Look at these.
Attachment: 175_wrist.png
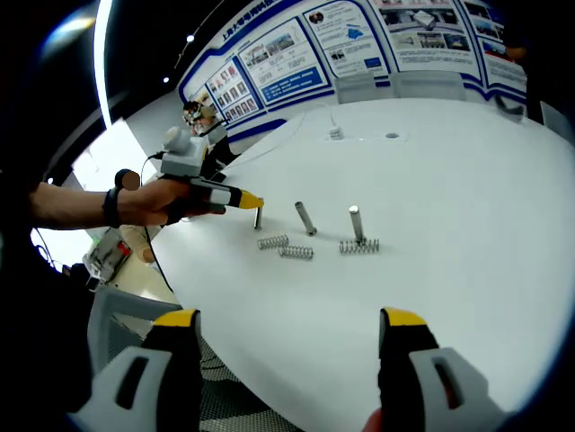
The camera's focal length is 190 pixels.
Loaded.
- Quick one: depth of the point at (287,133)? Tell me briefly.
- Estimated at 81.3 centimeters.
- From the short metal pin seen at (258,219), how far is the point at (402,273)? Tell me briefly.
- ~25.3 centimeters
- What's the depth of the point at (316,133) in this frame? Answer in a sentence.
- I'd estimate 64.9 centimeters.
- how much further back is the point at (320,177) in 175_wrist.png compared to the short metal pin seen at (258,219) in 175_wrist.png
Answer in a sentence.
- The gap is 6.2 centimeters.
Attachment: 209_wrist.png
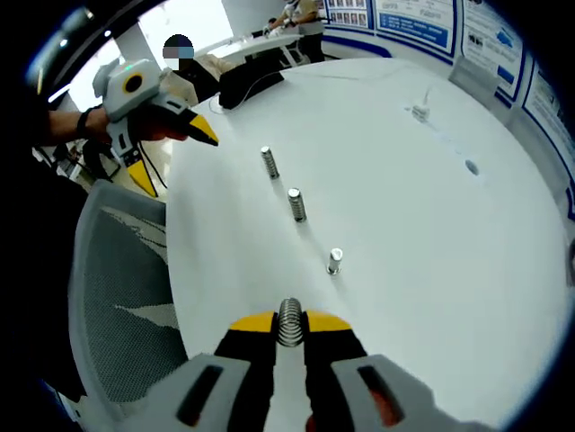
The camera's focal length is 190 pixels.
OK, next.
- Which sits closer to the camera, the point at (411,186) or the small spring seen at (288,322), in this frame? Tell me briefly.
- Closer: the small spring seen at (288,322)
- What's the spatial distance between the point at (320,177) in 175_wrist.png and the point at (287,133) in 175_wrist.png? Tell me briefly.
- Close to 52.2 centimeters.
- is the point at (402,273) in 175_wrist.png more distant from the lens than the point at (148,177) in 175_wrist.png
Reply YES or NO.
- NO.
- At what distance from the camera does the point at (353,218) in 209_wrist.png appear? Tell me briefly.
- Somewhere near 24.2 centimeters.
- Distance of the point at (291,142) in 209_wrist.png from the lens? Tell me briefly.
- Roughly 33.1 centimeters from the viewpoint.
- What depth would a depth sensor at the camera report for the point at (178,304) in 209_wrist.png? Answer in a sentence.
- The depth is 22.4 centimeters.
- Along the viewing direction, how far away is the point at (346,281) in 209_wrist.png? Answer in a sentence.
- I'd estimate 20.6 centimeters.
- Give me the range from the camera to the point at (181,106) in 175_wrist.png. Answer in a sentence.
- Its depth is about 343.3 centimeters.
